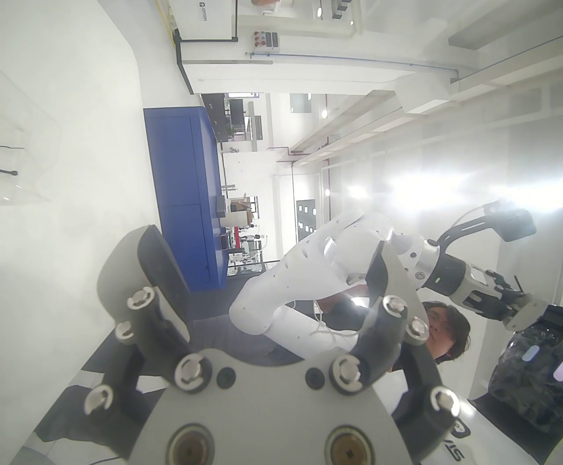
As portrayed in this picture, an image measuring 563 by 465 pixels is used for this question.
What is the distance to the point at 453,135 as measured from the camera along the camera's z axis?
3936 millimetres

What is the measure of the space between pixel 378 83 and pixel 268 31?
2482 millimetres

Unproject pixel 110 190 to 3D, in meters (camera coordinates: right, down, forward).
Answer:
(-0.305, -0.079, 0.383)

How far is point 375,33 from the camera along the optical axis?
3763 mm

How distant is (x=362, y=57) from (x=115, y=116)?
5134 mm

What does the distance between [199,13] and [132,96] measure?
406.6 cm

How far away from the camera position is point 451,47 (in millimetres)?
3780

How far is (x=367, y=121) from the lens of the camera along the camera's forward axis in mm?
5711

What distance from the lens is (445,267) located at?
10.48 inches

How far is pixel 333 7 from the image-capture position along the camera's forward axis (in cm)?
361.3

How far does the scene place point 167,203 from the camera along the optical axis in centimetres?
67.9

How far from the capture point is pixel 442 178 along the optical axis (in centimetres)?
411.9

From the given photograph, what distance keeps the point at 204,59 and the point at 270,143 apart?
12.205 feet

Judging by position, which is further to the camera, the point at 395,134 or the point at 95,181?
the point at 395,134

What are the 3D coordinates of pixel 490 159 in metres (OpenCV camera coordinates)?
(3.750, -1.261, 3.361)

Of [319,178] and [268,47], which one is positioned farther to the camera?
[319,178]

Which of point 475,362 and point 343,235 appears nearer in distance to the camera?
point 343,235

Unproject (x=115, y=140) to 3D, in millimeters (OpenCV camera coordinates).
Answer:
(-323, -190, 415)

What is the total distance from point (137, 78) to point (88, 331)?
1.964 feet

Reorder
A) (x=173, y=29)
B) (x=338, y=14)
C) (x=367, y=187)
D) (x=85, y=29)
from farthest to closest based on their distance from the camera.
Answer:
(x=367, y=187) > (x=338, y=14) > (x=173, y=29) > (x=85, y=29)

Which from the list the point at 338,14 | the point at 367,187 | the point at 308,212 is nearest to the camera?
the point at 338,14

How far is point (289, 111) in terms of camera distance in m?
6.88

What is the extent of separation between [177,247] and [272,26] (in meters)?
4.91
